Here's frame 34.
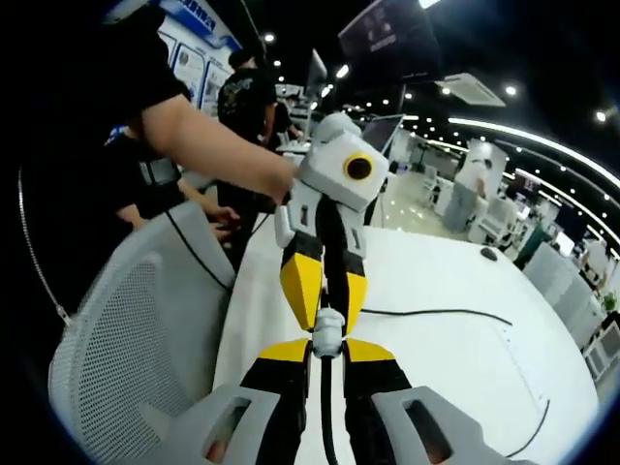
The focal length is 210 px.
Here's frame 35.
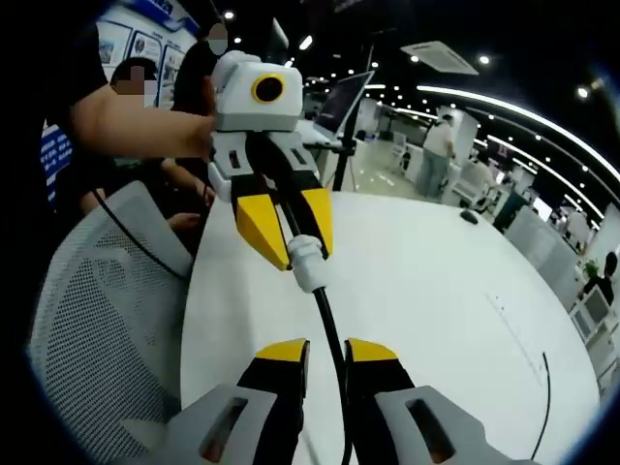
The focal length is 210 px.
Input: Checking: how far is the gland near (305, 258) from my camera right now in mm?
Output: Around 108 mm.
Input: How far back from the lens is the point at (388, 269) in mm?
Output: Around 365 mm.
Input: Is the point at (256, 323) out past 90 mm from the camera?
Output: Yes.
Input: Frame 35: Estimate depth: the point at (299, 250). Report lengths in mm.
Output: Around 111 mm.
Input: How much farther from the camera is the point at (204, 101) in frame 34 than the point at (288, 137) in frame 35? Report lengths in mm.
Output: 1525 mm.
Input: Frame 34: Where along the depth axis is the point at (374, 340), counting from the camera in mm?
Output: Around 295 mm.
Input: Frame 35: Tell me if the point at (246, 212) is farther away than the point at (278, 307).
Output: No.
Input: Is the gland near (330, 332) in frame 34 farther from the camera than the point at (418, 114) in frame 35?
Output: No.
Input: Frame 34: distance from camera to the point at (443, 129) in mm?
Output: Around 4398 mm.
